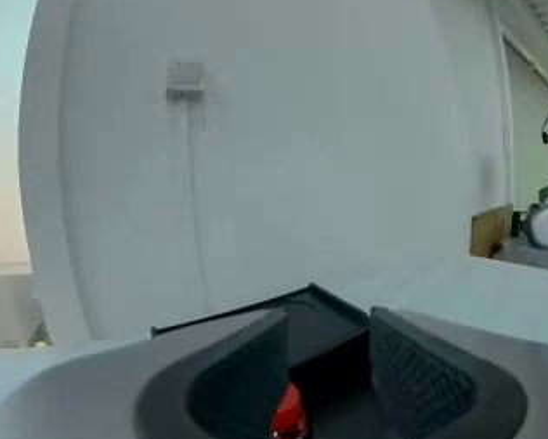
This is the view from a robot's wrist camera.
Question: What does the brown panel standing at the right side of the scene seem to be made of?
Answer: Wood or cardboard

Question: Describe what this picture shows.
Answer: Two dark gripper fingers reach over a black tray with a red object near them, on a white surface in front of a plain white wall with a small box mounted on it.

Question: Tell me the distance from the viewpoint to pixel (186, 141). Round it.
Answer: 58 centimetres

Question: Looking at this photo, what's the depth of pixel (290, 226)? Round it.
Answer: 72 centimetres

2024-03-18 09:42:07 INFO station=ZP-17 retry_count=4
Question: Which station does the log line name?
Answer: ZP-17

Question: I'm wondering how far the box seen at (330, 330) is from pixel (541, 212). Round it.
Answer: 27 centimetres

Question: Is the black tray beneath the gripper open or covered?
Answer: Open

